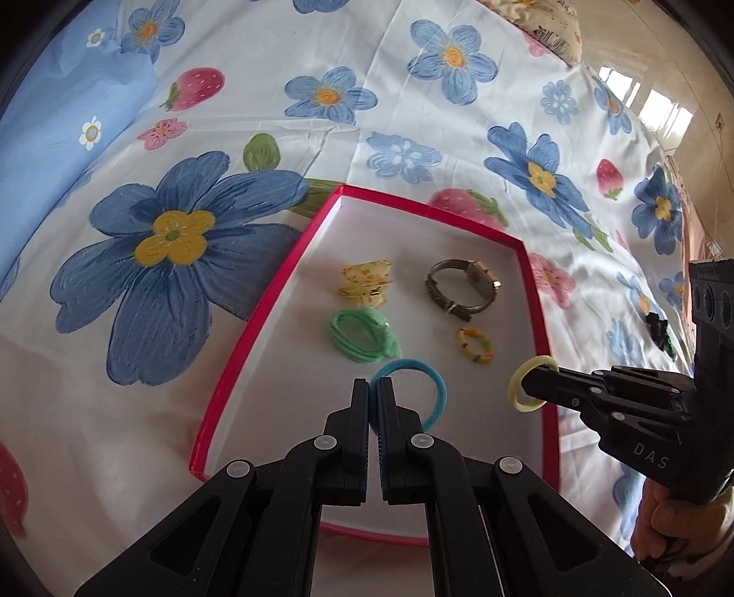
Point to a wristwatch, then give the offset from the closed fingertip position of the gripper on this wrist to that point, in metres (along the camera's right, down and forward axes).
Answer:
[461, 288], offset (0.090, -0.060, 0.142)

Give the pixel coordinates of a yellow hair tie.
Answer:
(516, 384)

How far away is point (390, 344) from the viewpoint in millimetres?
213

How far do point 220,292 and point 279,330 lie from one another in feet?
0.198

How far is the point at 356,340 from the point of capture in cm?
21.6

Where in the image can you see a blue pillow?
[55, 138]

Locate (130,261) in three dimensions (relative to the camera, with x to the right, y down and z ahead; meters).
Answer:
(-0.230, -0.051, 0.200)

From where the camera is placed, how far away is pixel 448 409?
19.8 centimetres

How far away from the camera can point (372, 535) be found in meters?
0.126

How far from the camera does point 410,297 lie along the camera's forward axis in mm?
255

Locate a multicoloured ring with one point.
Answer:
(475,346)

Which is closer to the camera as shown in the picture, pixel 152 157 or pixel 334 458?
pixel 334 458

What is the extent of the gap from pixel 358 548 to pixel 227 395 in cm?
12.2

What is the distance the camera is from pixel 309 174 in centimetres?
32.4

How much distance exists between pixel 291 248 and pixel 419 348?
14.3 centimetres

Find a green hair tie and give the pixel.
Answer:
(363,338)

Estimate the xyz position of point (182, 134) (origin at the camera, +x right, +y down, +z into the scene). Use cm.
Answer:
(-29.0, -27.8, 30.4)

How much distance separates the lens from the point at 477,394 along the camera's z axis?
208mm

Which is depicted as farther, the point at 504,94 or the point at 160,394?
the point at 504,94

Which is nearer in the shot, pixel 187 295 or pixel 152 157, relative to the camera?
pixel 187 295

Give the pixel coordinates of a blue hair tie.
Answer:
[438, 382]

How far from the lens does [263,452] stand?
0.158m

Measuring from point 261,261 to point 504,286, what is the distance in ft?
0.806
